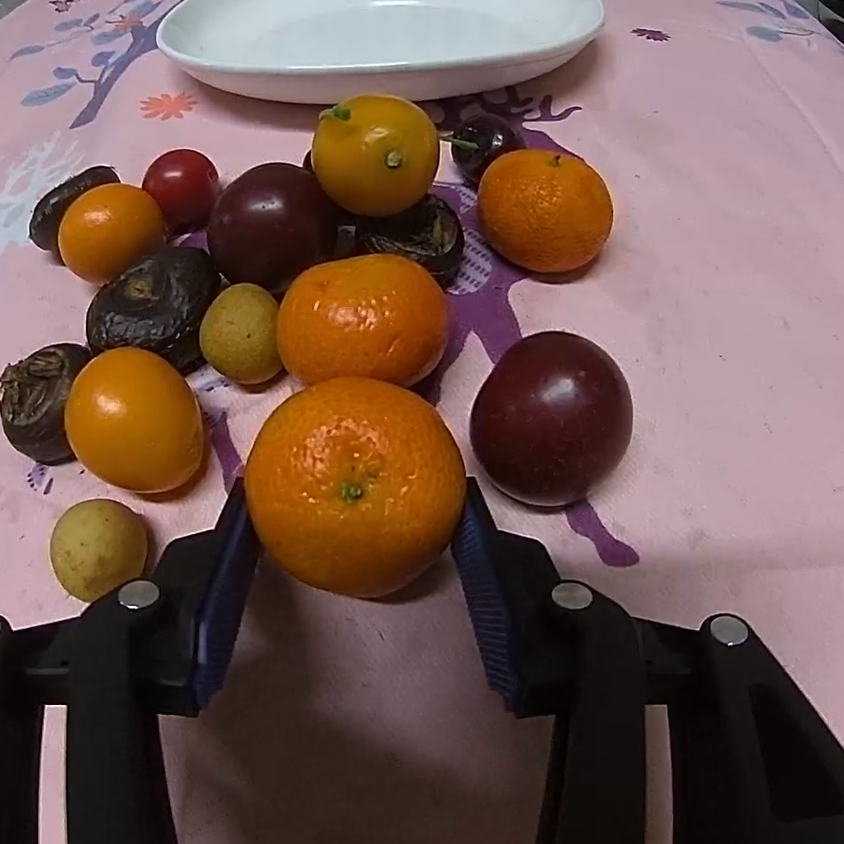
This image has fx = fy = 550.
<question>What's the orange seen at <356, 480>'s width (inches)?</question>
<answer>1.7 inches</answer>
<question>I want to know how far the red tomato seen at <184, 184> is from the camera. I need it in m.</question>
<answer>0.185 metres</answer>
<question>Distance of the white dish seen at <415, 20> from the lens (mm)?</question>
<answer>289 millimetres</answer>
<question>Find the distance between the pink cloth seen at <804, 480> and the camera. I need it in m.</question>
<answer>0.111 metres</answer>
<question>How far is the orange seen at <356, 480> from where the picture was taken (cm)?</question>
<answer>9.6 centimetres</answer>
